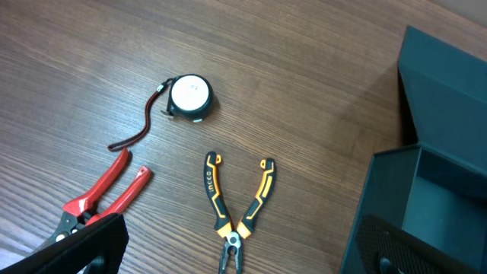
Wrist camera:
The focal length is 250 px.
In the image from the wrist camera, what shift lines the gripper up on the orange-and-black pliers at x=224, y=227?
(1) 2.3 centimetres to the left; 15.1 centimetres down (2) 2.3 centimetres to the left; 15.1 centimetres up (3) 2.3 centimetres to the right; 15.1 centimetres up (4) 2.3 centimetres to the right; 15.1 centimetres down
(1) 2.3 centimetres to the left; 15.1 centimetres down
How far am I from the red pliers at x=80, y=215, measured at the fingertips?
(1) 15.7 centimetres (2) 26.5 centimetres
(2) 26.5 centimetres
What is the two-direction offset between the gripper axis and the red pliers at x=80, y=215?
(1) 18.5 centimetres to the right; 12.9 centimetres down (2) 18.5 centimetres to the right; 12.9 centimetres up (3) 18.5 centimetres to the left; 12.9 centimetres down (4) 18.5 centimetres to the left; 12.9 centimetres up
(3) 18.5 centimetres to the left; 12.9 centimetres down
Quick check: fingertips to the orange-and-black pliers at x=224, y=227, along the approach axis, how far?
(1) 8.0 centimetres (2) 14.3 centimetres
(2) 14.3 centimetres
